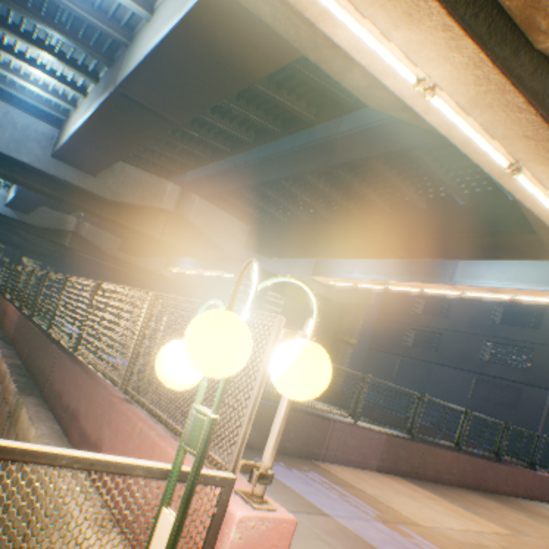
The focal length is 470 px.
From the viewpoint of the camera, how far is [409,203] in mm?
18904

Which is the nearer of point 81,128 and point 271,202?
point 81,128

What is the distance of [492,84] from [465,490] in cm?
1088

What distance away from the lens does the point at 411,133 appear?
15.1 metres

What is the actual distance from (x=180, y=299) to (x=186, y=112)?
33.6 feet

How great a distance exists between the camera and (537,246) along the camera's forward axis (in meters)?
15.2

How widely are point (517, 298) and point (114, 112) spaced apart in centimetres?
1765

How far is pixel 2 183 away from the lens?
40522 millimetres

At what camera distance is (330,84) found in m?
13.3

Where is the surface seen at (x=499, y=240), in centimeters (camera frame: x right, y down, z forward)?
(714, -99, 1567)

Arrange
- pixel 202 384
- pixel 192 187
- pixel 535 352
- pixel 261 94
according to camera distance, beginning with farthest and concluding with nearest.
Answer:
1. pixel 535 352
2. pixel 192 187
3. pixel 261 94
4. pixel 202 384

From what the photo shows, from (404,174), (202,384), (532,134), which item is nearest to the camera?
(202,384)

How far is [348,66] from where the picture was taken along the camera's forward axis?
824 cm

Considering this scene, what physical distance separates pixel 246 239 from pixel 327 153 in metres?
10.9

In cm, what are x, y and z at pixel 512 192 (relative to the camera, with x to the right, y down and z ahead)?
(441, -148, 924)

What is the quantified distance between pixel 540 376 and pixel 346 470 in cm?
2842

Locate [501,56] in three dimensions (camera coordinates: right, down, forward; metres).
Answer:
(2.81, -2.68, 6.39)

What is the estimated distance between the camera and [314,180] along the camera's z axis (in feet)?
64.8

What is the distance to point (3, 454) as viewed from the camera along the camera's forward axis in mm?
2000

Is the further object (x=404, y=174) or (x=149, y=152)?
(x=149, y=152)

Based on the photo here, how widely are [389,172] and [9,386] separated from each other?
540 inches

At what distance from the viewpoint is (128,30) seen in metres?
13.6

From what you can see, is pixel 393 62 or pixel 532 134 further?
pixel 532 134
